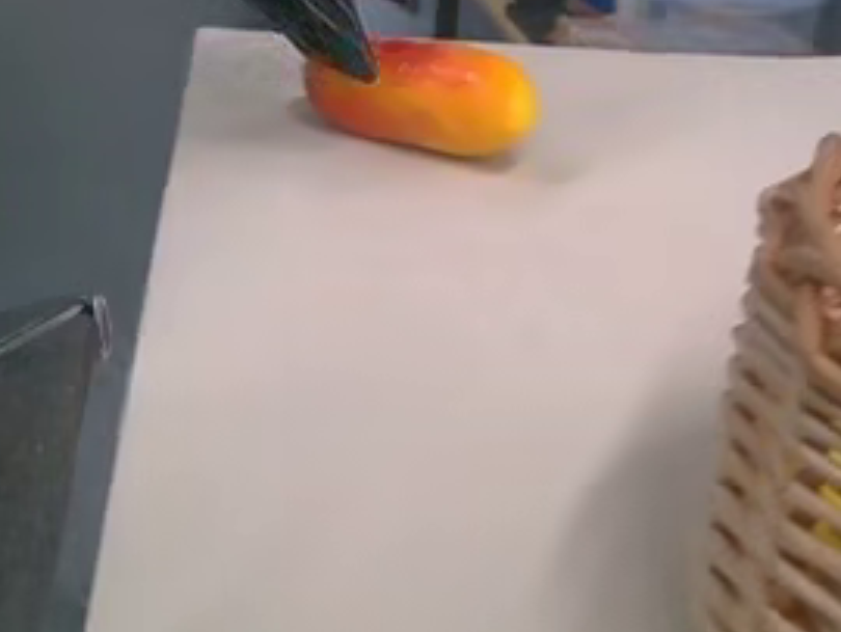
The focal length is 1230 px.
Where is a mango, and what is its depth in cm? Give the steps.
Location: (456, 98)
Edge pixels: (306, 69), (538, 115)
Apparent size = √((538 − 306)² + (115 − 69)²) = 237 px
Physical size ≈ 9.5 cm
Distance = focal length × physical size / apparent size = 1230 × 9.5 / 237 = 49.3 cm
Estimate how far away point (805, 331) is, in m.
0.187
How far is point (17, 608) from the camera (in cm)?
8.0
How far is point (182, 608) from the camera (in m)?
0.261
